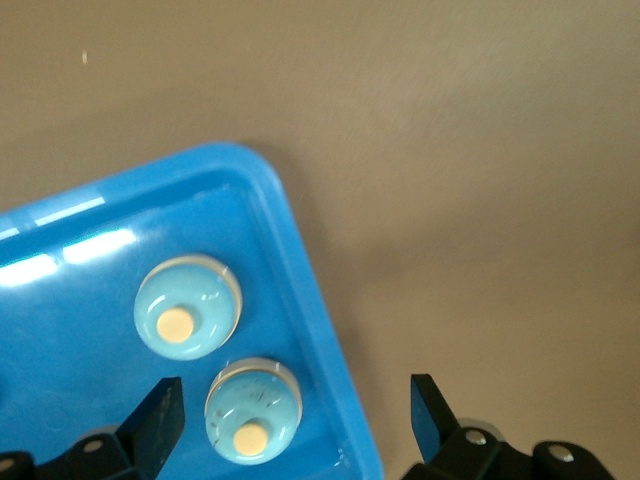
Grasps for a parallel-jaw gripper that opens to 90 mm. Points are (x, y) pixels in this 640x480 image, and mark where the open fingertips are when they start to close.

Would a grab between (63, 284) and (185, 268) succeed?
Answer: No

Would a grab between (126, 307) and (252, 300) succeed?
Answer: Yes

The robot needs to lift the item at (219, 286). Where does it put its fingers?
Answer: [[116, 306], [262, 305]]

